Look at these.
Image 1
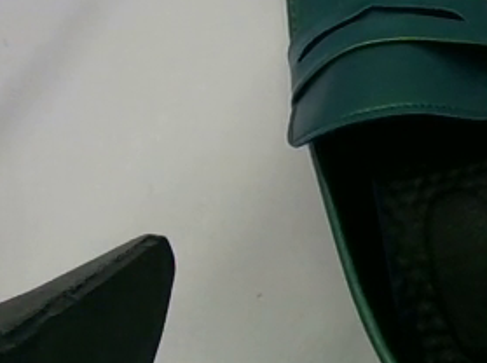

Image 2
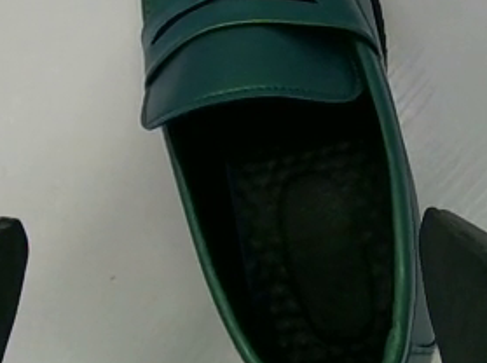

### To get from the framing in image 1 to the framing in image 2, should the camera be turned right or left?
right

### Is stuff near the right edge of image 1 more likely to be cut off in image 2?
no

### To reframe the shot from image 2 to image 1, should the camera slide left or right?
left

